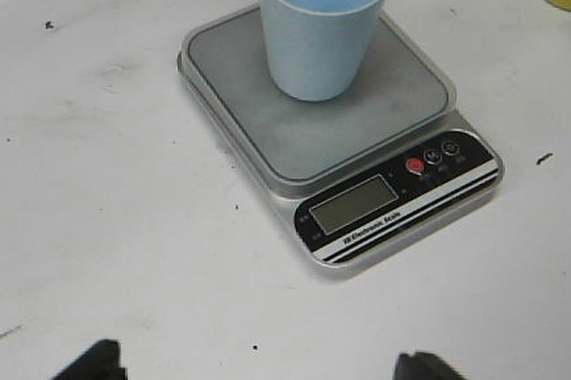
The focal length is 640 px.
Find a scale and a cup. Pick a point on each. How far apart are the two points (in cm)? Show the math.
Scale: pixel (369, 168), depth: about 41.3 cm
Cup: pixel (304, 69), depth: about 38.3 cm
Offset across the image: about 7.0 cm
Depth offset = 41.3 - 38.3 = 3.0 cm
Distance = sqrt(offset across the image^2 + depth offset^2) = sqrt(7.0^2 + 3.0^2) = 7.6 cm
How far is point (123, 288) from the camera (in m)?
0.389
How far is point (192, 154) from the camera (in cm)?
43.9
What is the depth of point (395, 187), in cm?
40.7
